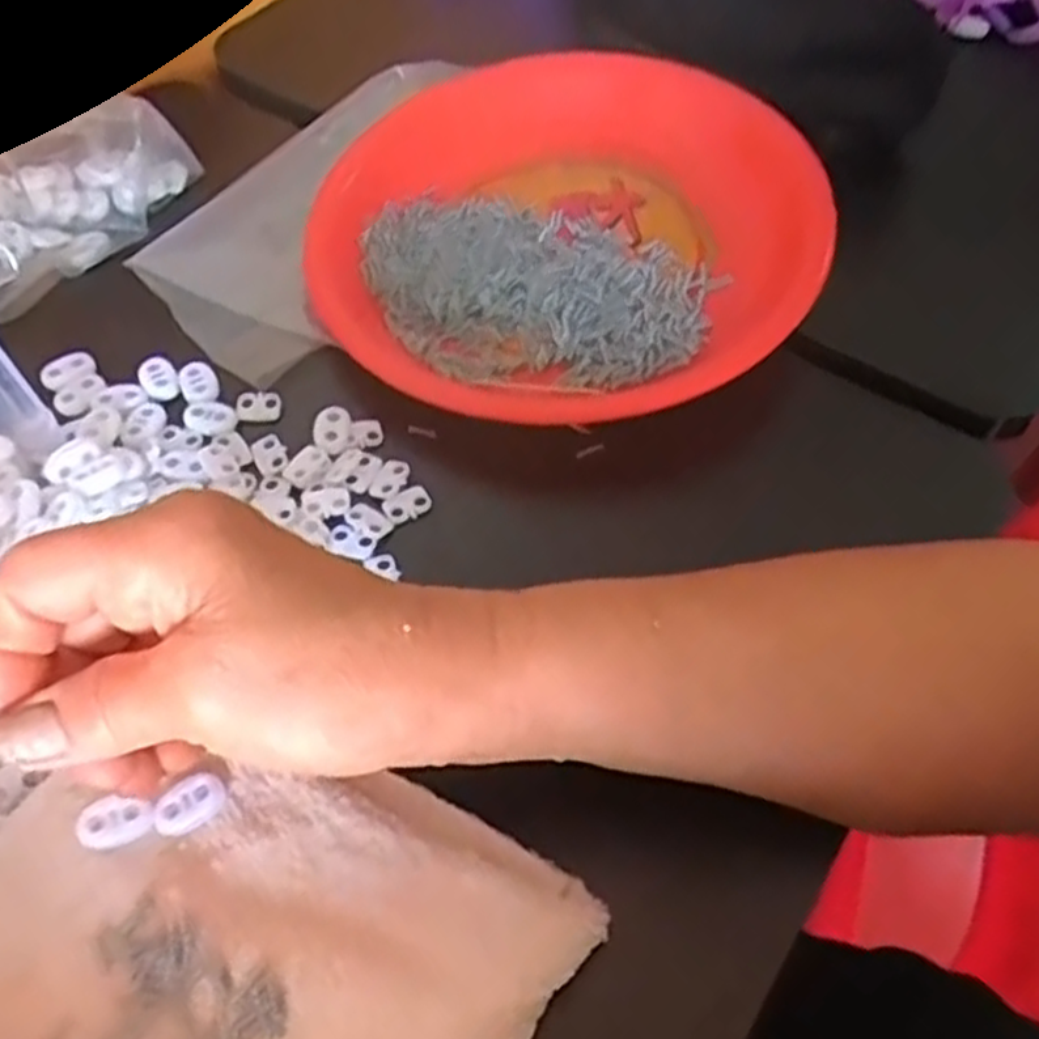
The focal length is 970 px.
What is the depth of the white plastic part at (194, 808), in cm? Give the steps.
Edges: (155, 829), (221, 781)
Actual size ≈ 2.5 cm
Size in pixels = √((221 − 155)² + (829 − 781)²) = 82 px
Distance = focal length × actual size / size in pixels = 970 × 2.5 / 82 = 29.6 cm
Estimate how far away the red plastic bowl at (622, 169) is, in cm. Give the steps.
Edges: (305, 232), (838, 232)
Actual size ≈ 24.3 cm
Size in pixels = 838 − 305 = 533 px
Distance = focal length × actual size / size in pixels = 970 × 24.3 / 533 = 44.2 cm
